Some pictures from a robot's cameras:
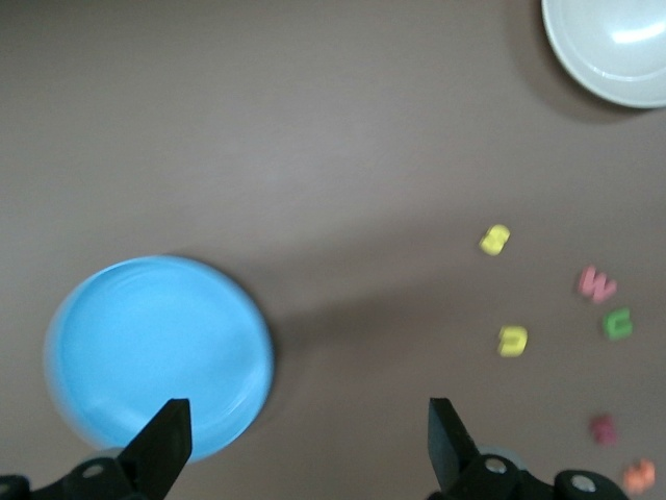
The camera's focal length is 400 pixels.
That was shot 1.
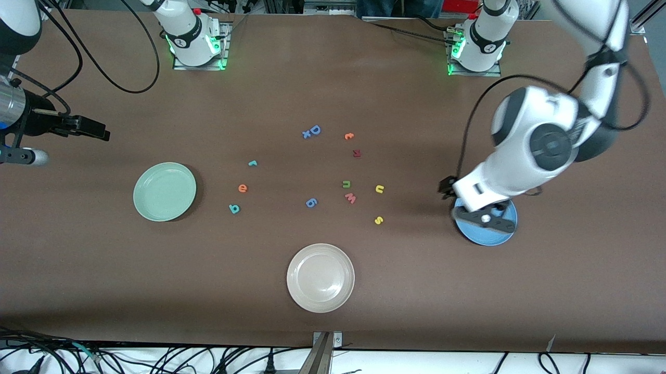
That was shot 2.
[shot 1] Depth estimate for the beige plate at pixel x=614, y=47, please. 362 millimeters
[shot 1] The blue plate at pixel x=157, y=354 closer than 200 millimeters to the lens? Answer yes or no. no
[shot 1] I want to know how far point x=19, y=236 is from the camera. 368 millimeters
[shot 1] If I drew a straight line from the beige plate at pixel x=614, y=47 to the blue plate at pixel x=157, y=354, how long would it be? 508 millimeters
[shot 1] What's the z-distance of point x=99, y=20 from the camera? 347 millimeters
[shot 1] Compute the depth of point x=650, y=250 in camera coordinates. 395 millimeters
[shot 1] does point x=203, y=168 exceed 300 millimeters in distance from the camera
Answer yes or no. yes
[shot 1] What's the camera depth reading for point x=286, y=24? 354 millimeters
